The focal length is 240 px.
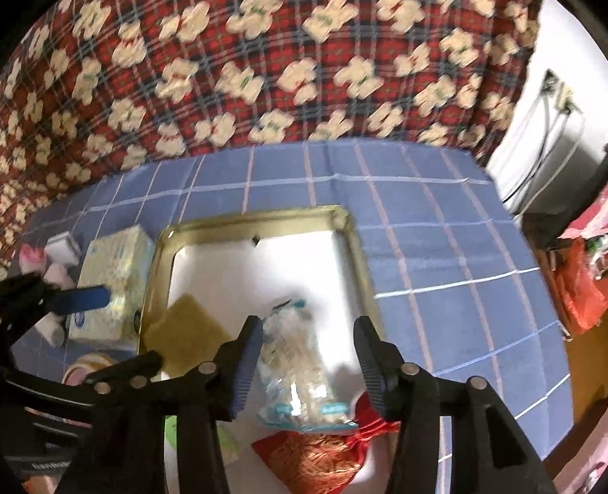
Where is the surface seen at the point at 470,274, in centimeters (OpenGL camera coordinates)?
(20.7, -3.2, -24.8)

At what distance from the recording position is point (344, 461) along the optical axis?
0.401ft

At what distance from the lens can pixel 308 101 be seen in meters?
0.35

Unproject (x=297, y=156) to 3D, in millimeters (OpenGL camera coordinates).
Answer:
(-11, 149, -379)

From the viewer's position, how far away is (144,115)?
29.6 centimetres

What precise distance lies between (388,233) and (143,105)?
1.401 ft

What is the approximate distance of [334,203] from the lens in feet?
1.03

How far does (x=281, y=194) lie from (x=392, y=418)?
301 millimetres

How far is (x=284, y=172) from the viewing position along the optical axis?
0.35 meters

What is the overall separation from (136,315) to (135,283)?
34 mm

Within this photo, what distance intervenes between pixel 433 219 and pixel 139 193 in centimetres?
47.2

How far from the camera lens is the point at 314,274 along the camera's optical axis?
241 millimetres

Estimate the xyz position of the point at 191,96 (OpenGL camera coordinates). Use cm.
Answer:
(-17.9, 24.2, -29.9)

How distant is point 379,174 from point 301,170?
0.12 metres

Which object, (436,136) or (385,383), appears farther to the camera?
(436,136)

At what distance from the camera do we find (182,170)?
1.215ft

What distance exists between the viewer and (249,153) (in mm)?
388

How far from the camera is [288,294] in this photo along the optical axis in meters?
0.23

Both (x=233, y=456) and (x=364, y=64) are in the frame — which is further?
(x=364, y=64)

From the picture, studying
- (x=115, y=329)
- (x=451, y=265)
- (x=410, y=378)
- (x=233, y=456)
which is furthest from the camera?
(x=451, y=265)

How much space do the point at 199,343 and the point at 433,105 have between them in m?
0.50

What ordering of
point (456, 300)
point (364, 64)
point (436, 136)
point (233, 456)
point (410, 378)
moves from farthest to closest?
point (436, 136), point (364, 64), point (456, 300), point (233, 456), point (410, 378)

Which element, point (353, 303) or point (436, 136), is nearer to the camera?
point (353, 303)
